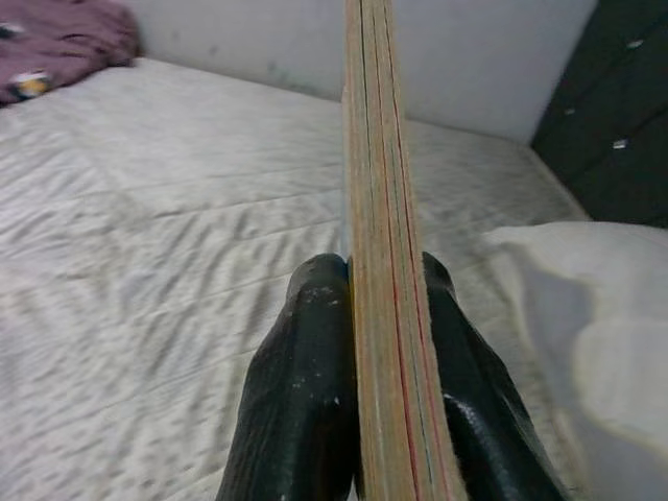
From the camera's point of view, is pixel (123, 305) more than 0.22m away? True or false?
true
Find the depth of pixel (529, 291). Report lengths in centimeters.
56
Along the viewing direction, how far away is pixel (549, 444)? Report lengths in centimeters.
45
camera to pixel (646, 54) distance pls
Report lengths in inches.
35
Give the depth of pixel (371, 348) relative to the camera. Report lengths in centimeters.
6
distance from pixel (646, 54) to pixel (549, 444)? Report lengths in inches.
34
